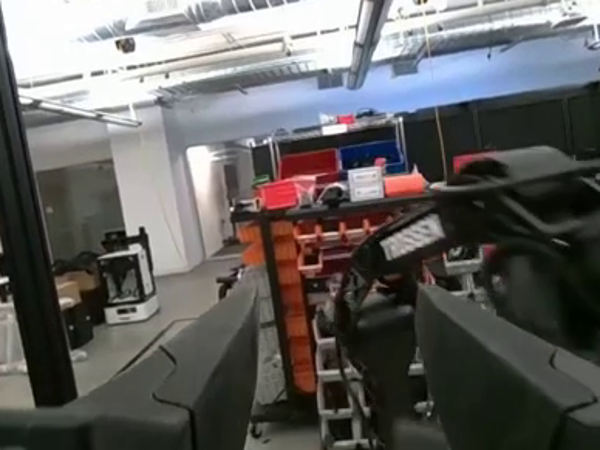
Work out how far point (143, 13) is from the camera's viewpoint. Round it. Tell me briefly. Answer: The image puts point (143, 13) at a depth of 3.6 metres.
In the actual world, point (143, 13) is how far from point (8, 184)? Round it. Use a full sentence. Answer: The real-world distance between point (143, 13) and point (8, 184) is approximately 3.5 metres.
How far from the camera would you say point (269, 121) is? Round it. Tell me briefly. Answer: In camera coordinates, point (269, 121) has a depth of 5.3 metres.
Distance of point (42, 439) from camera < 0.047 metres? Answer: yes
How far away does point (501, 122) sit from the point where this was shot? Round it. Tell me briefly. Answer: The camera sees point (501, 122) at a depth of 4.5 metres.
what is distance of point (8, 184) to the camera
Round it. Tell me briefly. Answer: The camera is separated from point (8, 184) by 0.5 metres.
